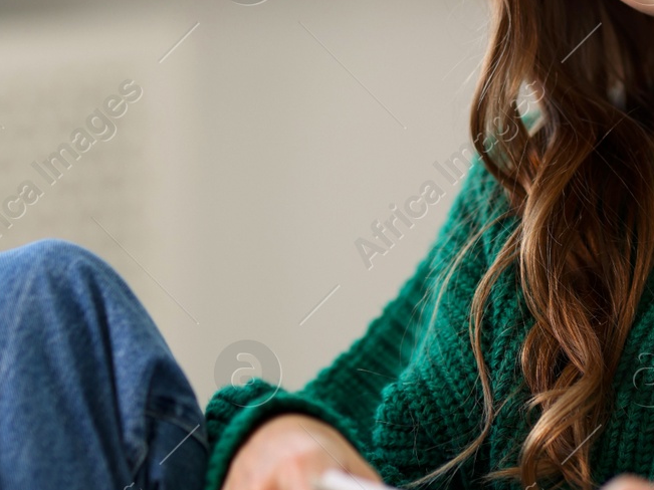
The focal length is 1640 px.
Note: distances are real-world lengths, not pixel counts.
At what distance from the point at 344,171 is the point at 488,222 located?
160 centimetres

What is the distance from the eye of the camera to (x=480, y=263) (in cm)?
118

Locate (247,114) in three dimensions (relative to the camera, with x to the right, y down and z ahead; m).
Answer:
(-0.13, -0.21, 2.63)

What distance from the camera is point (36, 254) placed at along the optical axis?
1.03 m

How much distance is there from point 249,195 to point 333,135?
7.8 inches

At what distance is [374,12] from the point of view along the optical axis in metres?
2.77

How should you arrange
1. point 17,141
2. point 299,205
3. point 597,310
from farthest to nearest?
point 299,205, point 17,141, point 597,310

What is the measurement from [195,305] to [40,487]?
1.62 metres

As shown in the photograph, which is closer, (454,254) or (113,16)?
(454,254)

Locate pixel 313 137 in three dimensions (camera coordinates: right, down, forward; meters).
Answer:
(-0.02, -0.18, 2.73)

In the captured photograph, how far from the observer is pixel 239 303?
267 cm

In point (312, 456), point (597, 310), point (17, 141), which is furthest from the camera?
point (17, 141)

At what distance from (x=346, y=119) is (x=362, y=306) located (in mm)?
331

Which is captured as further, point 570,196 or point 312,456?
point 570,196

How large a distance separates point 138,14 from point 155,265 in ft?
1.25

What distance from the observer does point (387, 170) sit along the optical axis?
2.86 metres

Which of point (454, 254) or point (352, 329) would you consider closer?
point (454, 254)

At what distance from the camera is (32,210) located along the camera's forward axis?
2.31m

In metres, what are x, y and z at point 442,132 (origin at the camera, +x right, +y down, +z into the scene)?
(0.21, -0.20, 2.92)

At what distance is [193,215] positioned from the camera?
2.56 m

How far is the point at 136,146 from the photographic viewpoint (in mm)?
2414

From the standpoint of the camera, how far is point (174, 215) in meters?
2.49

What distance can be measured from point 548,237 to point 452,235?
0.10 metres
